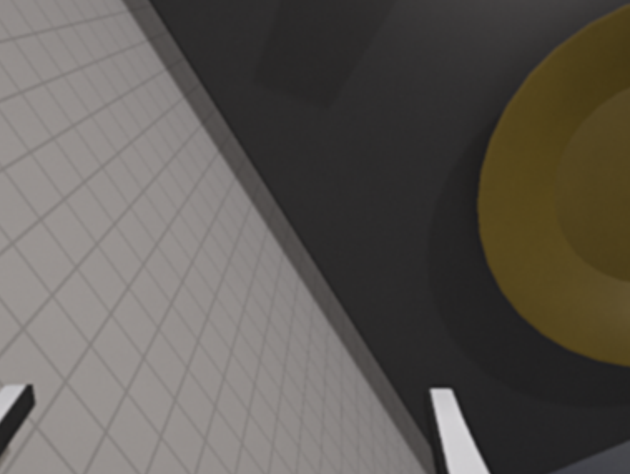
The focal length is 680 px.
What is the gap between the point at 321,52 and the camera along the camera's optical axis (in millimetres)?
387

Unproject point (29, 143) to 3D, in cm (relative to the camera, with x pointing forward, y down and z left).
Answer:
(23.4, -3.2, 9.9)

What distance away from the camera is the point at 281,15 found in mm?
380

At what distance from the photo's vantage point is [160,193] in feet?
1.030

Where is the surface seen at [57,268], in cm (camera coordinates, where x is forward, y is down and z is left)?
(21.7, 1.0, 8.2)

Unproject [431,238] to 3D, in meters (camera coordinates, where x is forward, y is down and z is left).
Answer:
(0.429, 0.001, -0.073)

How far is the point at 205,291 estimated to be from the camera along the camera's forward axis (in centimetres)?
30.9

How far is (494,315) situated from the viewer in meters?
0.447

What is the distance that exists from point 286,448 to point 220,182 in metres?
0.159

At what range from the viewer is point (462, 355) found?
18.11 inches

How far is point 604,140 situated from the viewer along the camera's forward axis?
39.6cm

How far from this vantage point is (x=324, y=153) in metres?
0.410

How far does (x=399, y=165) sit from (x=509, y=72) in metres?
0.083

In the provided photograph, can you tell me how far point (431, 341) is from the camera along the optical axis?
45.7 cm
